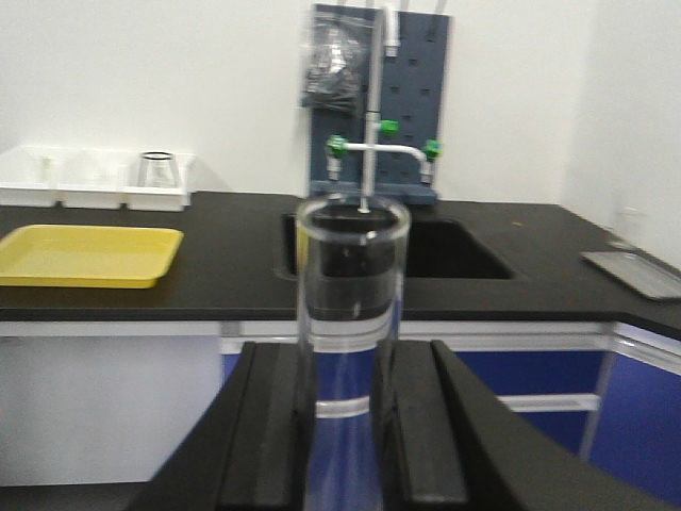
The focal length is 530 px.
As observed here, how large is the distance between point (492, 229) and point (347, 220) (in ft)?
4.600

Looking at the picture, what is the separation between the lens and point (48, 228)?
1.122 metres

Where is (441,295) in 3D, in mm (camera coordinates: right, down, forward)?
(195, 111, 1032)

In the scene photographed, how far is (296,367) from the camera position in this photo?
104mm

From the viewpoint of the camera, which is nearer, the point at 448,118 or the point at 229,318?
the point at 229,318

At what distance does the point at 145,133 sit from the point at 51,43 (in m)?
0.316

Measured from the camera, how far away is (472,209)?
1.628 metres

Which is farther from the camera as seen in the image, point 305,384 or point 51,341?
point 51,341

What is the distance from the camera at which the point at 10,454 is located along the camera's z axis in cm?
121.0

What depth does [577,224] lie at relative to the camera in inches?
61.64

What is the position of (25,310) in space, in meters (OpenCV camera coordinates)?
(-0.512, 0.116, 0.859)

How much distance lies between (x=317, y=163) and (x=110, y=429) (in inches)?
34.76

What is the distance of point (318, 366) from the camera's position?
0.368 ft

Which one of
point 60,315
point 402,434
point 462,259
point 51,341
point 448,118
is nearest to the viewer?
point 402,434

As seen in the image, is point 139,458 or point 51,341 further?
point 139,458

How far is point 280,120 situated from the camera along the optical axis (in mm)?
1550

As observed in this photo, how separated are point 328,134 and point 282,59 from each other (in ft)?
0.805

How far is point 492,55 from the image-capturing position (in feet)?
5.140

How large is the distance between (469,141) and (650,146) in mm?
488

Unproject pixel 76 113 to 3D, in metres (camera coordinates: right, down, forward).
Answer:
(-0.731, -0.346, 1.462)

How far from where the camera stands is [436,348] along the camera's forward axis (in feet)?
0.360

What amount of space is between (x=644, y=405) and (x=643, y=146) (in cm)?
67.7

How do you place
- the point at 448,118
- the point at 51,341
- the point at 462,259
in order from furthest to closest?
the point at 448,118, the point at 462,259, the point at 51,341
